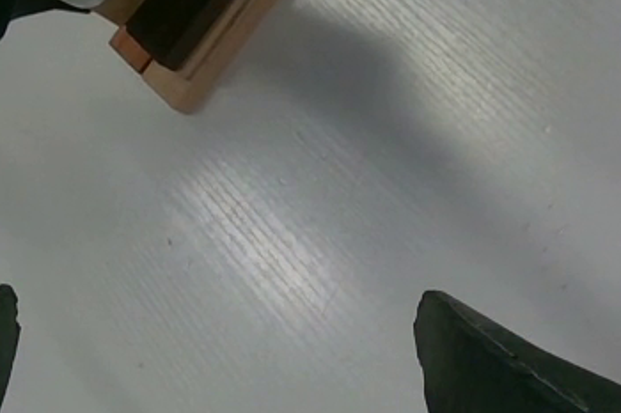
how far the tower from gripper fingers
A. 77 millimeters
B. 212 millimeters
C. 351 millimeters
D. 128 millimeters
B
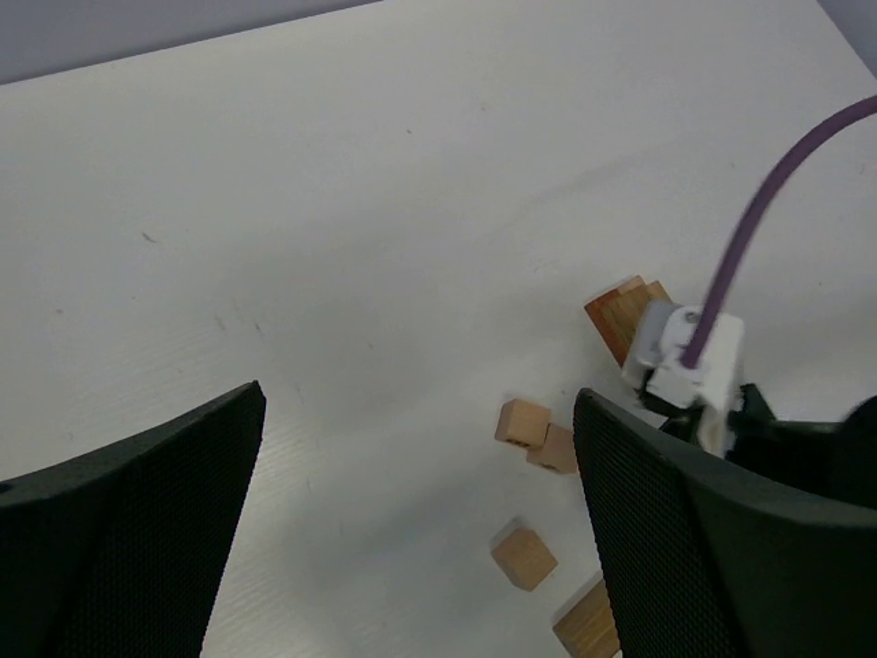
how far the reddish-brown brick at (624, 313) from gripper fingers
A. 325 millimeters
B. 516 millimeters
C. 821 millimeters
A
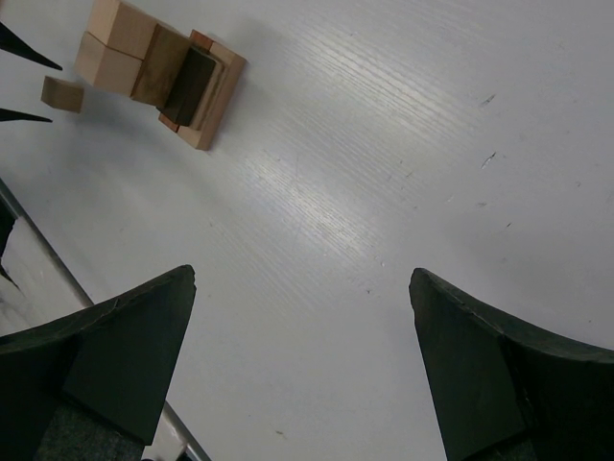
how far the block from gripper fingers
A. 1929 millimeters
B. 431 millimeters
C. 911 millimeters
D. 204 millimeters
B
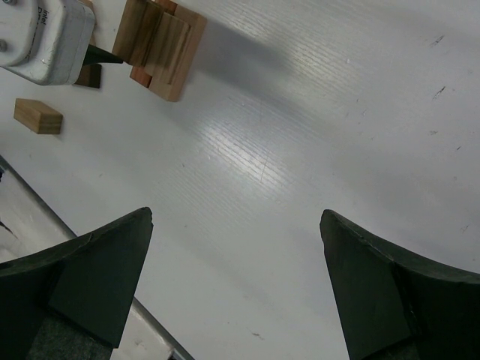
how far the white casing at (44, 34) from gripper fingers
A. 79 millimeters
B. 190 millimeters
C. 123 millimeters
C
